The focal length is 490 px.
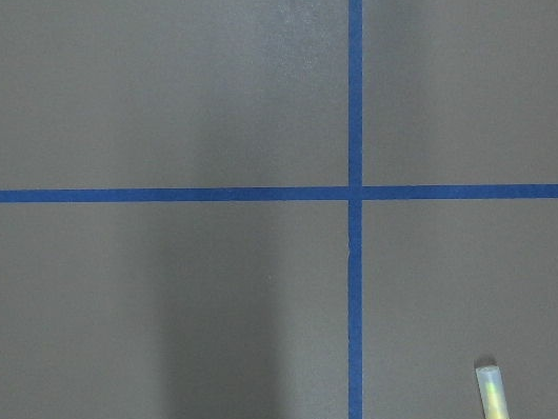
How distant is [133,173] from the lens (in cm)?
37.4

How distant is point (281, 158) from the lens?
1.204ft

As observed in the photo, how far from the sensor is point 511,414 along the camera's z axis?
13.70 inches

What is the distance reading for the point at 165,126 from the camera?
37.4 cm

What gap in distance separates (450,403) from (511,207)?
0.15 metres

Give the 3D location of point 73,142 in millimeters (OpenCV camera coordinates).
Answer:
(-162, -53, 379)

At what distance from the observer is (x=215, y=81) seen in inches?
14.69

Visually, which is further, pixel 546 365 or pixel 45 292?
pixel 45 292

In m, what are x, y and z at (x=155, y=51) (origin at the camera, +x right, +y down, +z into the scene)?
(-0.096, -0.123, 0.378)

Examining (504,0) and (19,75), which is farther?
(19,75)

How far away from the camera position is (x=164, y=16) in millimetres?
378

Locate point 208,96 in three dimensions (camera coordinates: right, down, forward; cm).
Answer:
(-5.4, -8.7, 37.3)

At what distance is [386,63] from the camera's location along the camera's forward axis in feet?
1.20

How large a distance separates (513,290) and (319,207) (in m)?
0.15

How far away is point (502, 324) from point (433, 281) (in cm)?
5.7

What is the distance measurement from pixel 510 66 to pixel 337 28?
12.7 centimetres

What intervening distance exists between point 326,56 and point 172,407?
0.29 meters

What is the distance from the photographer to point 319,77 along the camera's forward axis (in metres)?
0.37

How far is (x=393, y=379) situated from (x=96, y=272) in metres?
0.24

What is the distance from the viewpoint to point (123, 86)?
378mm
